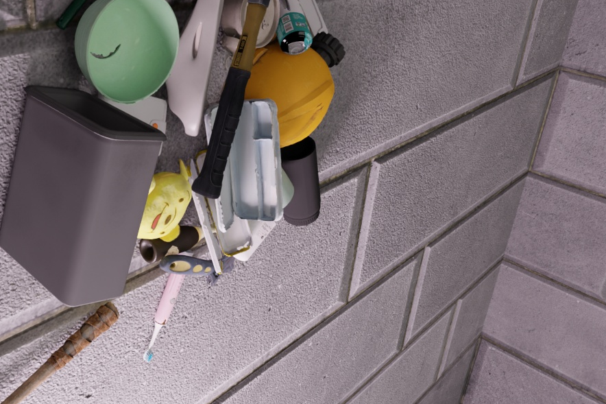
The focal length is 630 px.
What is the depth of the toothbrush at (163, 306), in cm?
114.5
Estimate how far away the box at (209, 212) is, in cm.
109.3
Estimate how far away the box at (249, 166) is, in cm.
101.2
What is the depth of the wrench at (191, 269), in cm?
114.5
